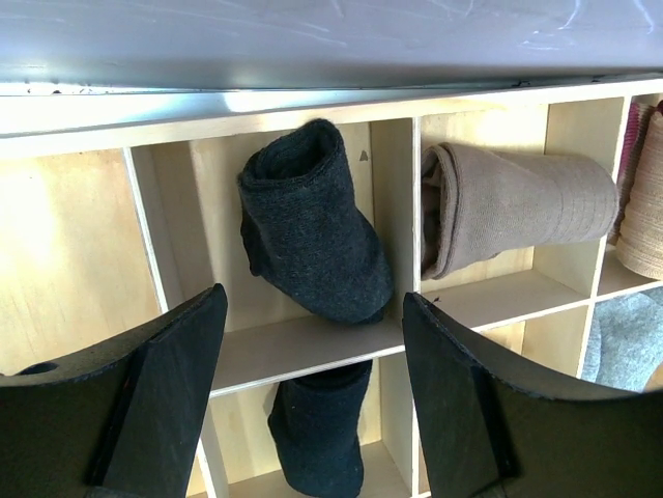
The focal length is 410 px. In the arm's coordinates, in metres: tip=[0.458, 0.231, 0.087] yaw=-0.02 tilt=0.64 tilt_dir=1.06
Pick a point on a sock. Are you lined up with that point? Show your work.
Sock: at (314, 417)
Where the gripper would land if lowered vertically: (298, 278)
Error right in the image ≈ 0.006 m
Error up in the image ≈ -0.075 m
Image right, in the arm's axes = (cos(yaw), sin(yaw)) = (cos(-0.02), sin(-0.02)) = (1.000, -0.020)
Image up, in the arm's axes = (-sin(yaw), cos(yaw)) = (0.020, 1.000)
Move = error right · image right + error up · image up = 0.006 · (1.000, -0.020) + (-0.075) · (0.020, 1.000) = (0.005, -0.075) m
New position = tip + move = (0.458, 0.231) + (0.005, -0.075) = (0.463, 0.156) m
Distance to move = √(0.005² + (-0.075)²) = 0.075 m
Lined up (within 0.02 m)? 0.075 ≥ 0.02, so no
